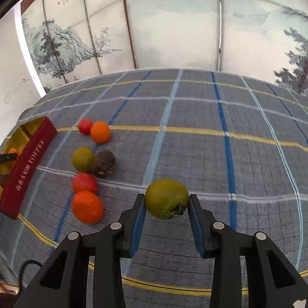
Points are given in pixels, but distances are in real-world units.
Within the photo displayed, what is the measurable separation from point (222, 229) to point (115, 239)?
0.059 meters

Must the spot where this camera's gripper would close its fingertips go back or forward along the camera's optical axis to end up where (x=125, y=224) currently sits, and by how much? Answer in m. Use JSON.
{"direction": "back", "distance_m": 0.047}

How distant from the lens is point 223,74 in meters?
0.392

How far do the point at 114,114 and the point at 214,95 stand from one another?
228 mm

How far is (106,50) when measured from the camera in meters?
0.853

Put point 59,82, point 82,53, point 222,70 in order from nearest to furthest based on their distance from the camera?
point 222,70 → point 82,53 → point 59,82

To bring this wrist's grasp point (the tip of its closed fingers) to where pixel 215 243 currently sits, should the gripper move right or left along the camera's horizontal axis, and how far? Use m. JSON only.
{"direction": "right", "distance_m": 0.020}

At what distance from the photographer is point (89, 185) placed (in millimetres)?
162

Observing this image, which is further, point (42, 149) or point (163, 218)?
point (42, 149)

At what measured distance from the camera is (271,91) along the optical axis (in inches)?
12.43

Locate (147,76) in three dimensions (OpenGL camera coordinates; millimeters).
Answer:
(-25, 252, -424)

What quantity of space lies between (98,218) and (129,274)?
0.069 m

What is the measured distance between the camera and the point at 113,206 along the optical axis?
163mm

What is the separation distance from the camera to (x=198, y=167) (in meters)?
0.181

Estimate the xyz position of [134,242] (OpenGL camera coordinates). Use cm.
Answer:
(-1.2, -4.9, -7.0)

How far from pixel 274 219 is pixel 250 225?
1.45 inches

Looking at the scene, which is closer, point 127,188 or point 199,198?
point 199,198

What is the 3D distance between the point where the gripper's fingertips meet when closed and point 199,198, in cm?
4.9

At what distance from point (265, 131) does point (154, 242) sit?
25.6cm

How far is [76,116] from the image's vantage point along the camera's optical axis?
325mm

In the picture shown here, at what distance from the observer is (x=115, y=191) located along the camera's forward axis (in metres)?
0.176

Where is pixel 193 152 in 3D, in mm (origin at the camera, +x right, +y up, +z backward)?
(55, 1, -197)

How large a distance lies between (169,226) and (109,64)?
3.873 feet

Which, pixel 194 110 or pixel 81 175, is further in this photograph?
pixel 194 110

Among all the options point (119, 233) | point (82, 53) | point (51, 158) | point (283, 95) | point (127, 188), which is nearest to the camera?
point (119, 233)

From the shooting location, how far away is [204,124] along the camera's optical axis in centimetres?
23.4

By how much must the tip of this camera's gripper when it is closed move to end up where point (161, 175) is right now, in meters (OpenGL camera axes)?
(-0.002, 0.015, -0.055)
